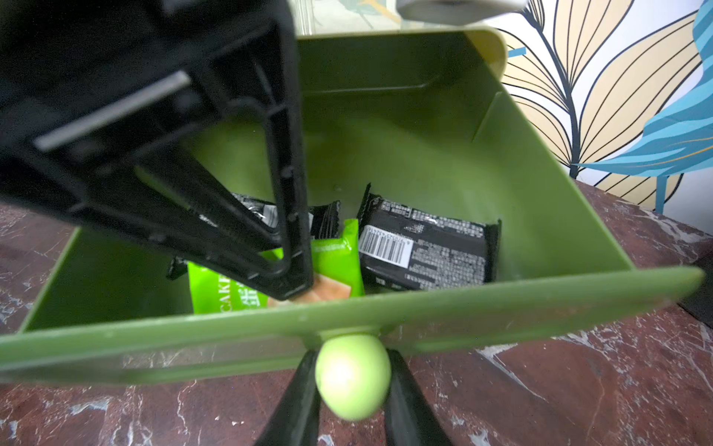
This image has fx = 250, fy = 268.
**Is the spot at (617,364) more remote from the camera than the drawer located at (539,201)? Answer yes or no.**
Yes.

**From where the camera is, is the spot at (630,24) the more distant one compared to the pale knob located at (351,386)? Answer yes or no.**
Yes.

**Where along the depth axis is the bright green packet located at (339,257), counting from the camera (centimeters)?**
Around 10.4 centimeters.

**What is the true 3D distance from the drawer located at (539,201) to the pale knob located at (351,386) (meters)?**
Around 0.120 meters.

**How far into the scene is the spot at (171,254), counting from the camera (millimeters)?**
Around 66 millimeters.

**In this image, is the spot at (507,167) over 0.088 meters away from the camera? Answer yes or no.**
Yes.

